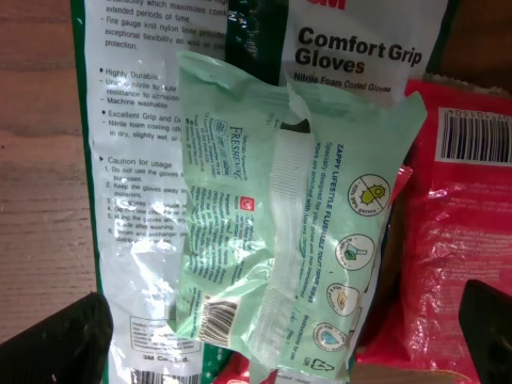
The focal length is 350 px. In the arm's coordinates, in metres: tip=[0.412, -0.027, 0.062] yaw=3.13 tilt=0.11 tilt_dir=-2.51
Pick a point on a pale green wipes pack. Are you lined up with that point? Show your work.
Pale green wipes pack: at (281, 213)
Spot straight below the gripper: (270, 256)
Offset right in the image ≈ 0.004 m
Offset up in the image ≈ 0.017 m
Image right, in the arm's axes = (cos(yaw), sin(yaw)) = (cos(3.13), sin(3.13)) = (-1.000, 0.012)
Image up, in the arm's axes = (-sin(yaw), cos(yaw)) = (-0.012, -1.000)
Move = offset right × image right + offset up × image up = 0.004 × (-1.000, 0.012) + 0.017 × (-0.012, -1.000) = (-0.004, -0.017) m
Target = tip + move = (0.412, -0.027) + (-0.004, -0.017) = (0.408, -0.044) m
Distance to move = √((-0.004)² + (-0.017)²) = 0.017 m
Lined up (within 0.02 m)? 0.017 < 0.02, so yes
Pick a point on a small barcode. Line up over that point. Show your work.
Small barcode: at (219, 318)
Spot straight below the gripper: (270, 256)
Offset right in the image ≈ -0.021 m
Offset up in the image ≈ -0.034 m
Image right, in the arm's axes = (cos(yaw), sin(yaw)) = (cos(3.13), sin(3.13)) = (-1.000, 0.012)
Image up, in the arm's axes = (-sin(yaw), cos(yaw)) = (-0.012, -1.000)
Move = offset right × image right + offset up × image up = -0.021 × (-1.000, 0.012) + (-0.034) × (-0.012, -1.000) = (0.021, 0.034) m
Target = tip + move = (0.412, -0.027) + (0.021, 0.034) = (0.433, 0.007) m
Distance to move = √(0.021² + 0.034²) = 0.040 m
Lined up to begin with (within 0.02 m)? 0.040 ≥ 0.02, so no
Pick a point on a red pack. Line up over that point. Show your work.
Red pack: at (504, 203)
Spot straight below the gripper: (270, 256)
Offset right in the image ≈ 0.088 m
Offset up in the image ≈ 0.017 m
Image right, in the arm's axes = (cos(yaw), sin(yaw)) = (cos(3.13), sin(3.13)) = (-1.000, 0.012)
Image up, in the arm's axes = (-sin(yaw), cos(yaw)) = (-0.012, -1.000)
Move = offset right × image right + offset up × image up = 0.088 × (-1.000, 0.012) + 0.017 × (-0.012, -1.000) = (-0.088, -0.016) m
Target = tip + move = (0.412, -0.027) + (-0.088, -0.016) = (0.324, -0.043) m
Distance to move = √((-0.088)² + (-0.016)²) = 0.089 m
Lined up to begin with (within 0.02 m)? 0.089 ≥ 0.02, so no
